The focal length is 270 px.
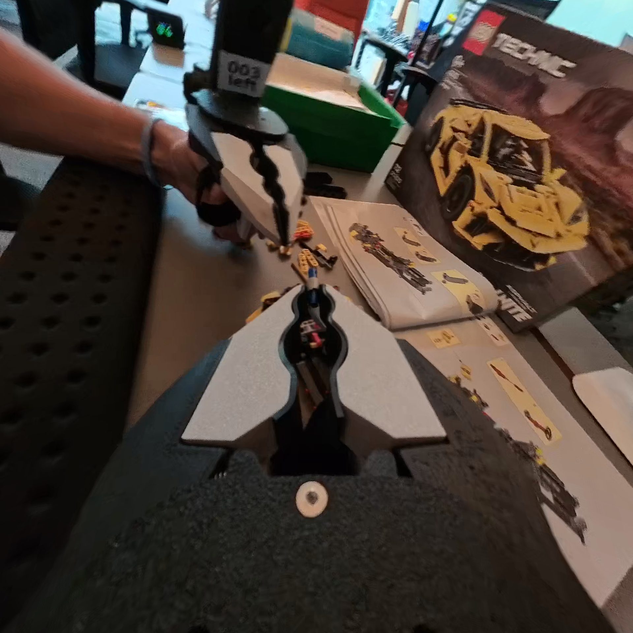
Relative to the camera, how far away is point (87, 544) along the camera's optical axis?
0.155 ft

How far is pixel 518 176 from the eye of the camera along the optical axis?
1.144ft

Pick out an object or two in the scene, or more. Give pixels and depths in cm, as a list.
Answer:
- blue pin [312, 278]: 14.1 cm
- lego box [513, 171]: 35.2 cm
- green bin [325, 126]: 45.5 cm

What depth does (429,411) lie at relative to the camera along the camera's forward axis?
0.231ft

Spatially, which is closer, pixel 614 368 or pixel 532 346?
pixel 532 346

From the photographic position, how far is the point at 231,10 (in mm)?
174

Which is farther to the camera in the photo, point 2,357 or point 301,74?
point 301,74

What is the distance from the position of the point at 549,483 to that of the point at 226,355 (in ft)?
1.074

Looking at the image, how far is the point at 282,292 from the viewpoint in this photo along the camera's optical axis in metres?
0.296

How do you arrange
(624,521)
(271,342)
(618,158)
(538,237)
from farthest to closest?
(538,237)
(618,158)
(624,521)
(271,342)

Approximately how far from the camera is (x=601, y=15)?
2.881 meters

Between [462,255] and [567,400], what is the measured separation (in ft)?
0.781

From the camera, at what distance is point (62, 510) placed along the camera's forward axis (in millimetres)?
136

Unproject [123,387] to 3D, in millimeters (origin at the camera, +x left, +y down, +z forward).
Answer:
(133, 49, 183)

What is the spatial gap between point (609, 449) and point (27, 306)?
1.868 feet

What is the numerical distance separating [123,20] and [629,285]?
2.936 m

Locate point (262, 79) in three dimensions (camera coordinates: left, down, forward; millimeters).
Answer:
(45, -197, 220)

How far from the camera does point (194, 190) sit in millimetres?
275
